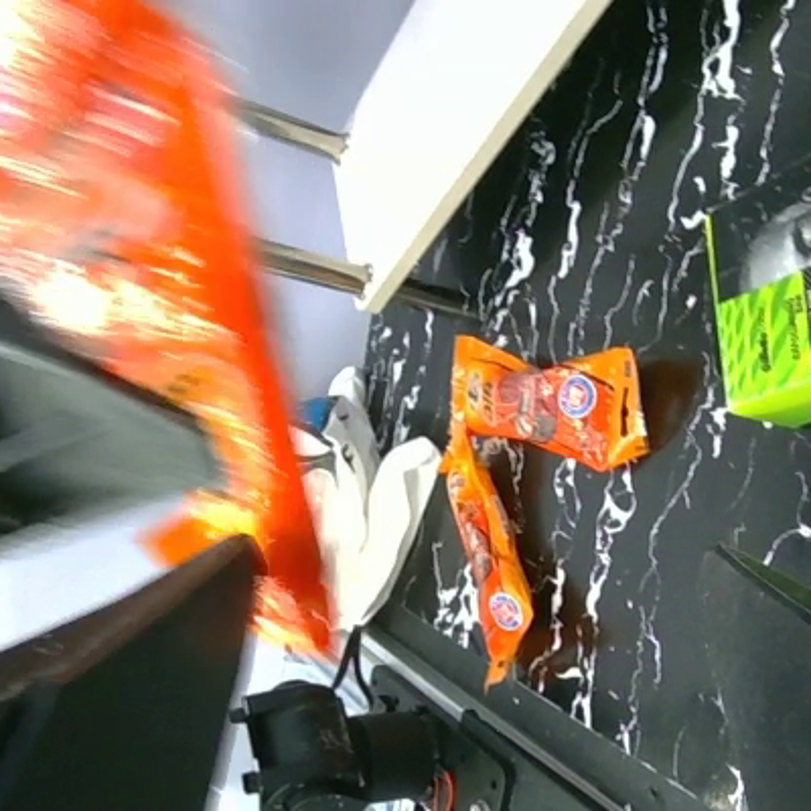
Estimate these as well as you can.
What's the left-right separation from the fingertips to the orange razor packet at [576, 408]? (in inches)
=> 2.3 in right.
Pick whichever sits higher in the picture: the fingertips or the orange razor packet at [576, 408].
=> The orange razor packet at [576, 408].
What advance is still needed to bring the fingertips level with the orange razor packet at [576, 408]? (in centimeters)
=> Approx. 25.0 cm.
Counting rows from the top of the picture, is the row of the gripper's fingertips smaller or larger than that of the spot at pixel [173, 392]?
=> Larger.
